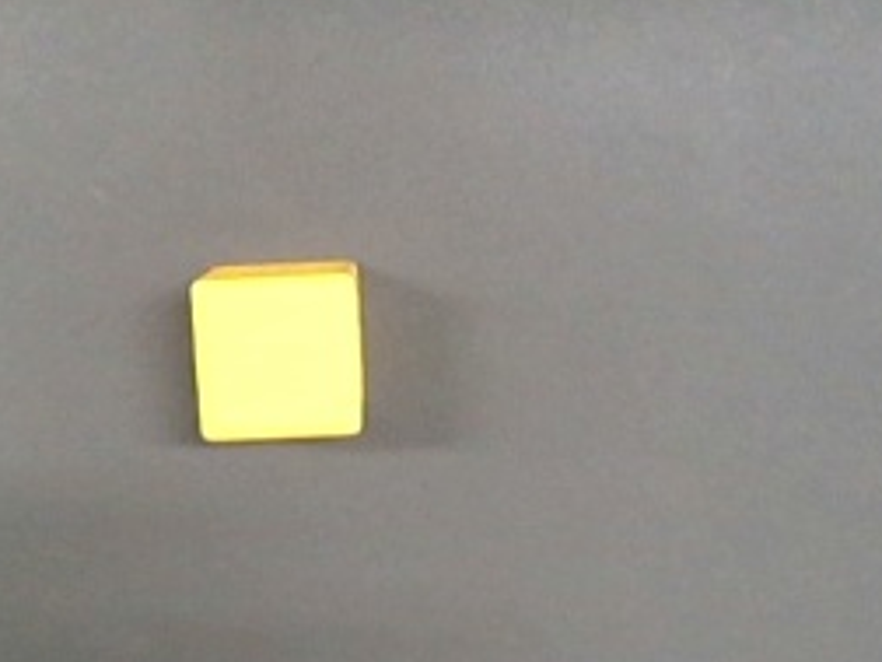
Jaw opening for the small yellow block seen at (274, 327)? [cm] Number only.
5.0
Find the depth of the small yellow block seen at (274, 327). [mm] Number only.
418
